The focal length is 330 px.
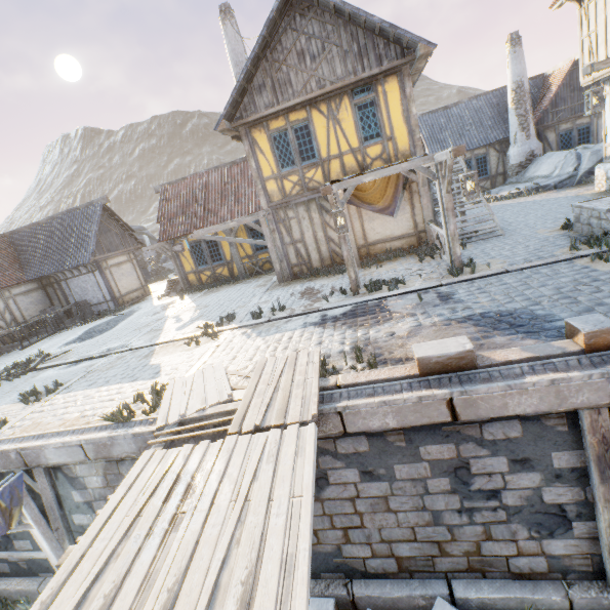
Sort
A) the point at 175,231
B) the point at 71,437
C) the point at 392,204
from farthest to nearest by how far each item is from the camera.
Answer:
the point at 175,231, the point at 392,204, the point at 71,437

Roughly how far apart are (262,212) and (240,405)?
29.6 feet

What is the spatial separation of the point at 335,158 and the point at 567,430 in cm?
1006

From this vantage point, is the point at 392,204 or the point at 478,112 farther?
the point at 478,112

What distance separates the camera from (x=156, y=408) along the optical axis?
5.94 m

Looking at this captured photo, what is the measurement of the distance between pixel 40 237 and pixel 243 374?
63.3 feet

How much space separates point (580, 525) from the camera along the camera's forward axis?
4483 millimetres

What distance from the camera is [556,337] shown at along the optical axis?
4845 mm

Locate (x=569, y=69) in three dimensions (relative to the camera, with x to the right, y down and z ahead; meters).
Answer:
(14.03, -12.57, 17.49)

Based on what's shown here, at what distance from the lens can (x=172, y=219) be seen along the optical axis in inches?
655

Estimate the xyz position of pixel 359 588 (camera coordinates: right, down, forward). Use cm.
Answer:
(82, 433, 517)

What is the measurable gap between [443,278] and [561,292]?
2.73m

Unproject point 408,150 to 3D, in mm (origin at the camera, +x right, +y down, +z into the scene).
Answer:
(3469, -5228, 10997)

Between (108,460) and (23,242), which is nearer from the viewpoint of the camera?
(108,460)

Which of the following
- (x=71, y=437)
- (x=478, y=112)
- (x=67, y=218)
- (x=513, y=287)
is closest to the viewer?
(x=71, y=437)

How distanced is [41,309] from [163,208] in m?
9.08

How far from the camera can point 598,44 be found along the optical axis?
36.1 feet

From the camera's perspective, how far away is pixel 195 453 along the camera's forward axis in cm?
410

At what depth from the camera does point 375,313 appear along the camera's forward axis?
24.8 ft

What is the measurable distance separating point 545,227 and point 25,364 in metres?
17.9

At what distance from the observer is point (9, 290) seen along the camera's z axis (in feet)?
54.4

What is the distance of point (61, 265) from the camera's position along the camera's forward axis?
17.0m

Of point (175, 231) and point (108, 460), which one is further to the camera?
point (175, 231)
